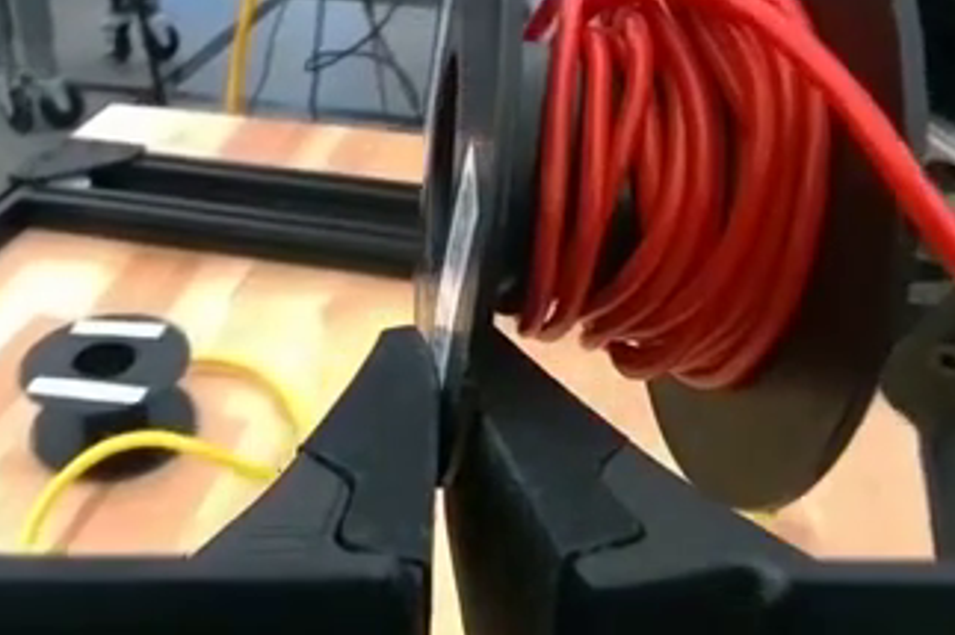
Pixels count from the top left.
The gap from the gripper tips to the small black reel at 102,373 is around 29.1 centimeters.
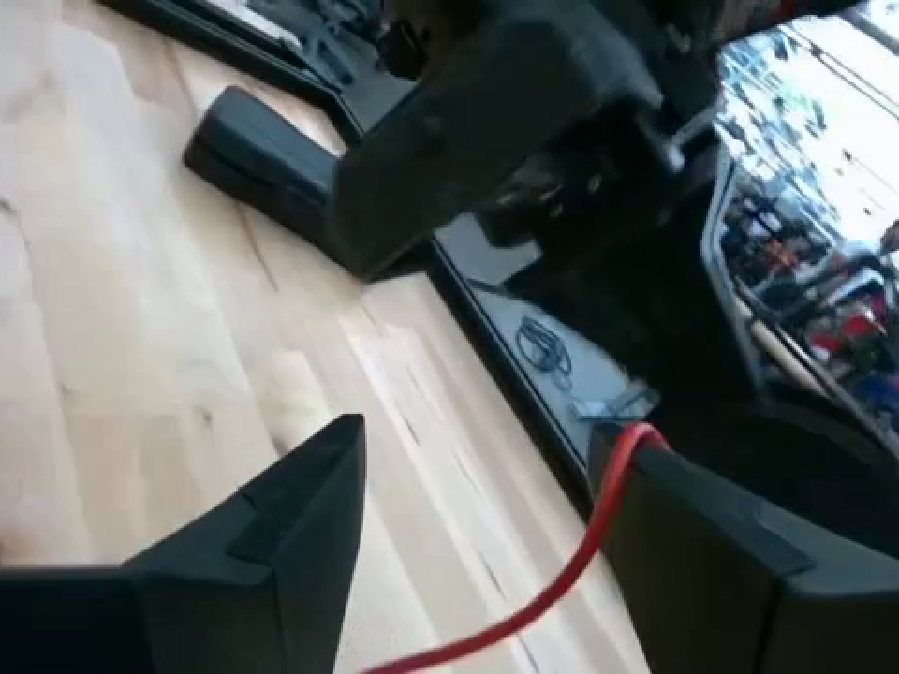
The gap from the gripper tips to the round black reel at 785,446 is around 8.3 centimeters.
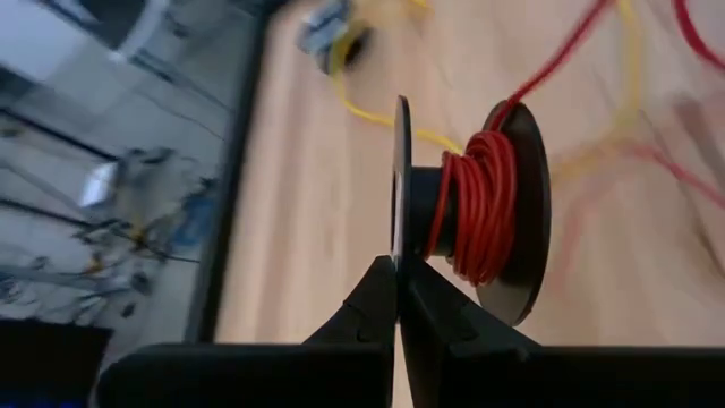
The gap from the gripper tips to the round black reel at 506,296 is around 3.2 centimeters.
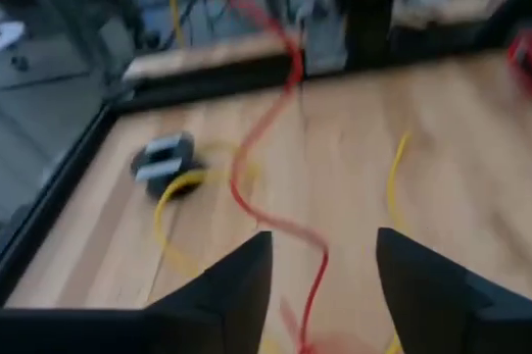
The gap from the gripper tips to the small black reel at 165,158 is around 27.1 centimeters.
